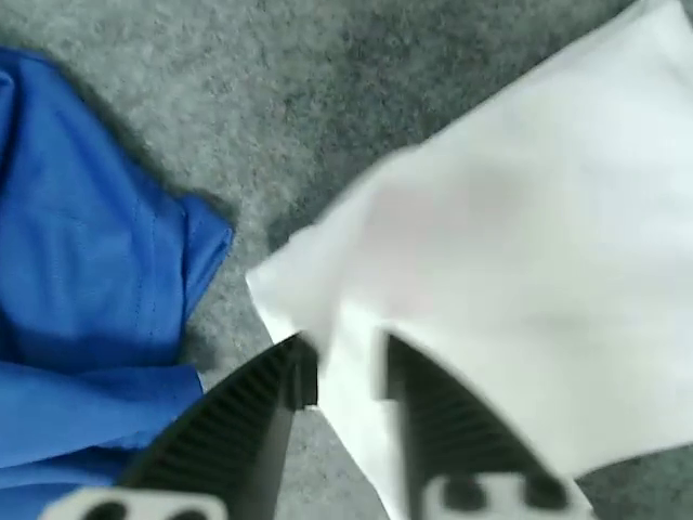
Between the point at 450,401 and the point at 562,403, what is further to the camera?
the point at 562,403

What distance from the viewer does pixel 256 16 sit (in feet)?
0.561

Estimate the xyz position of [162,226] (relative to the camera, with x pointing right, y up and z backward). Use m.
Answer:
(-0.064, 0.012, -0.172)

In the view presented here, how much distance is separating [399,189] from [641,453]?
141 millimetres

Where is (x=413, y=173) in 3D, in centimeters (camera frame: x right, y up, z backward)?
(2.4, 3.1, -17.0)

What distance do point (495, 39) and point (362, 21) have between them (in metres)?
0.046

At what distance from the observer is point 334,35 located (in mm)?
170

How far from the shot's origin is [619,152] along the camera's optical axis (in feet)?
0.547

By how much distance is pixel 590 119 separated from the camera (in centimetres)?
16.5

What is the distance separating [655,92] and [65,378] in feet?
0.725

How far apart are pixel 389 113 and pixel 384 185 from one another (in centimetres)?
2.6

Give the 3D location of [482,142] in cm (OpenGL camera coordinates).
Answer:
(4.6, 4.0, -16.4)

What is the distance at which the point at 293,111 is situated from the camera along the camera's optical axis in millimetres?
176

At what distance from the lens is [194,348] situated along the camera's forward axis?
19.7 centimetres

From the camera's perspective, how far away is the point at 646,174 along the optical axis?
16.9 cm

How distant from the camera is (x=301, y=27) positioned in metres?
0.171

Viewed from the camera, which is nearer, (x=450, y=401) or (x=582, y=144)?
(x=450, y=401)

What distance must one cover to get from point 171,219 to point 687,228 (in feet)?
0.585

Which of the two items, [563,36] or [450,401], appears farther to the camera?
[563,36]

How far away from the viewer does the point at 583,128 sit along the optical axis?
0.166 m

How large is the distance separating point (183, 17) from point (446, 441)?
163mm
